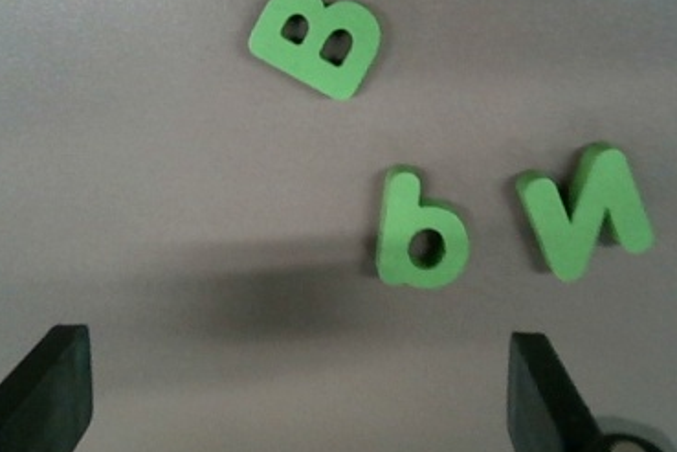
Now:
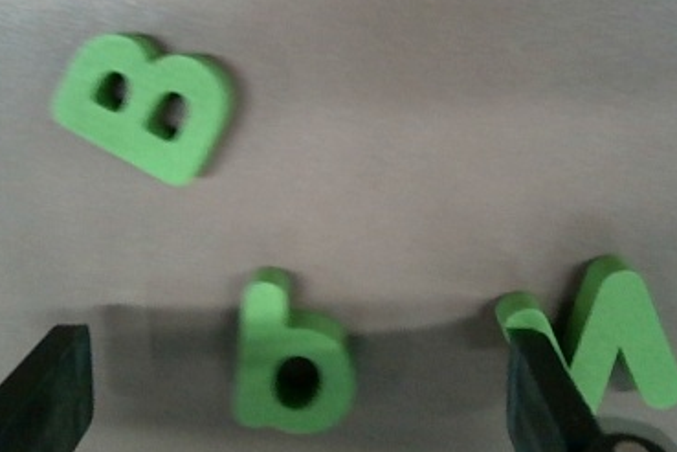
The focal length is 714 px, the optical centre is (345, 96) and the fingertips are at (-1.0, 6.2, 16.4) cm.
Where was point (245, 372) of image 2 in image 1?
[387, 243]
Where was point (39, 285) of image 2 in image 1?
[244, 177]
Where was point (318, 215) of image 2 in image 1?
[441, 123]
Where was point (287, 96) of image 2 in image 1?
[419, 34]
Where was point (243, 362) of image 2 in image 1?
[386, 236]
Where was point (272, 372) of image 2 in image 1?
[408, 241]
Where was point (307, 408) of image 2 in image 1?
[434, 268]
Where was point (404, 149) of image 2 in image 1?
[501, 73]
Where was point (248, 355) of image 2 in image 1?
[390, 230]
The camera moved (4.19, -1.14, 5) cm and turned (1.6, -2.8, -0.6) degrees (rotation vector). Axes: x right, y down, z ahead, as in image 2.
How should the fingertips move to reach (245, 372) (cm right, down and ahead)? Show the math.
Same point in image 1: (387, 243)
Lens distortion: small
Corrected for the turn = (387, 243) rotated by (-1.6, 2.8, 0.6) degrees = (421, 265)
Shift in x = 421 - 245 = 176 px
Pixels from centre = 421 - 345 = 76 px
Depth = (focal length · move right - pixels from centre · move ahead) / shift = (714 · 4.19 - 76 · 5) / 176 = (2991.66 - 380) / 176 = 2611.66 / 176 = 14.8 cm
Right of the camera = (x - centre x) · depth / focal length = (245 - 345) · 14.8 / 714 = -2.1 cm
Down from the camera = (y - centre y) · depth / focal length = (372 - 96) · 14.8 / 714 = 5.7 cm
From the fingertips = (right, down, depth) - fingertips = (-2.1, 5.7, 14.8) - (-1.0, 6.2, 16.4) = (-1.1, -0.5, -1.6) cm
Would the fingertips close on that exact spot? yes
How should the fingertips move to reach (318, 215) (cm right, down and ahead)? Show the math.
Same point in image 1: (441, 123)
Lens distortion: small
Corrected for the turn = (441, 123) rotated by (-1.6, 2.8, 0.6) degrees = (477, 144)
Shift in x = 477 - 318 = 159 px
Pixels from centre = 477 - 345 = 132 px
Depth = (focal length · move right - pixels from centre · move ahead) / shift = (714 · 4.19 - 132 · 5) / 159 = (2991.66 - 660) / 159 = 2331.66 / 159 = 14.7 cm
Right of the camera = (x - centre x) · depth / focal length = (318 - 345) · 14.7 / 714 = -0.6 cm
Down from the camera = (y - centre y) · depth / focal length = (215 - 96) · 14.7 / 714 = 2.4 cm
From the fingertips = (right, down, depth) - fingertips = (-0.6, 2.4, 14.7) - (-1.0, 6.2, 16.4) = (0.4, -3.8, -1.7) cm
Would the fingertips close on that exact spot? no
